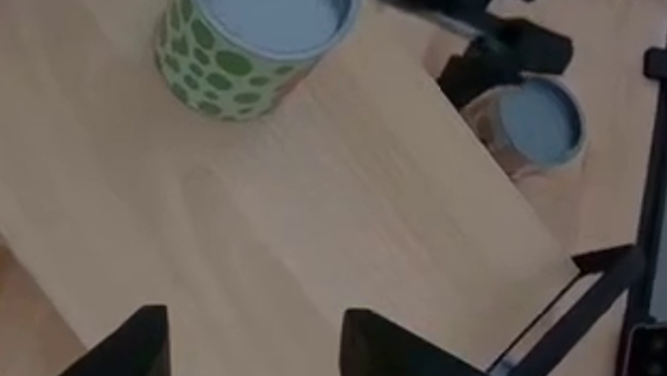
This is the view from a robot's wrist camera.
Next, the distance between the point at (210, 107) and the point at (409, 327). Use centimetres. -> 12.2cm
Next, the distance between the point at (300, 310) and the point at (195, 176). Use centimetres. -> 6.8cm
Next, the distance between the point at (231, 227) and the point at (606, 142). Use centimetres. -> 39.4cm
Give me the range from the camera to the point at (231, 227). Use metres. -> 0.272m
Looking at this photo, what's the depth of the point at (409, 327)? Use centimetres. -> 29.4cm
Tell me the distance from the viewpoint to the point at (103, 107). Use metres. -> 0.263m
